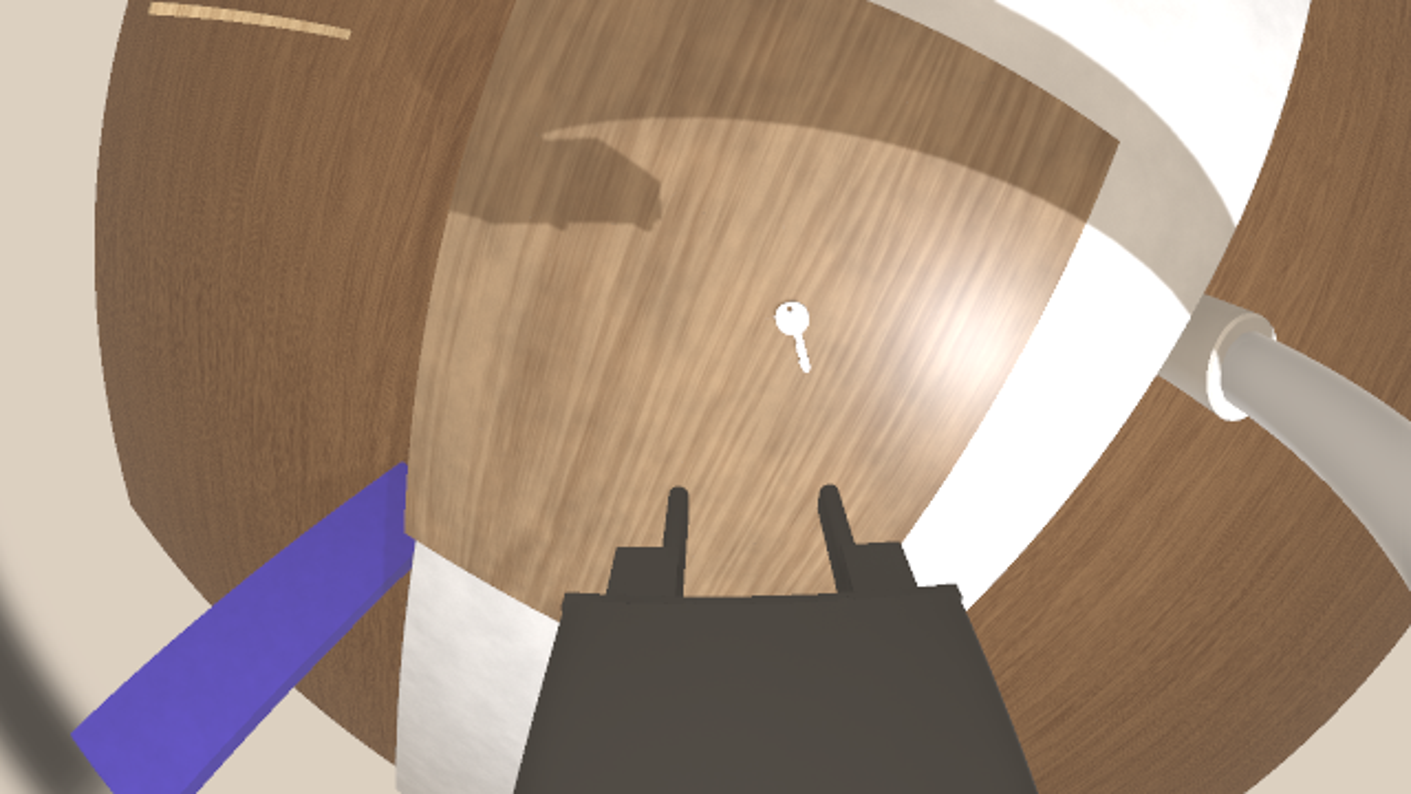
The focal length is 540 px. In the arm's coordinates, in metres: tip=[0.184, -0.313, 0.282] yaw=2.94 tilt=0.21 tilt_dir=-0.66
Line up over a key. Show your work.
Key: at (794, 327)
Going straight down, the gripper lands at: (794, 329)
Offset right in the image ≈ 0.001 m
Offset up in the image ≈ 0.002 m
Image right, in the arm's axes = (cos(yaw), sin(yaw)) = (cos(2.94), sin(2.94)) = (-0.980, 0.200)
Image up, in the arm's axes = (-sin(yaw), cos(yaw)) = (-0.200, -0.980)
Move = offset right * image right + offset up * image up = 0.001 * (-0.980, 0.200) + 0.002 * (-0.200, -0.980) = (-0.001, -0.002) m
New position = tip + move = (0.184, -0.313) + (-0.001, -0.002) = (0.183, -0.315) m
Length of the move = sqrt((-0.001)^2 + (-0.002)^2) = 0.002 m
Lined up before the move (within 0.02 m)? 0.002 < 0.02, so yes
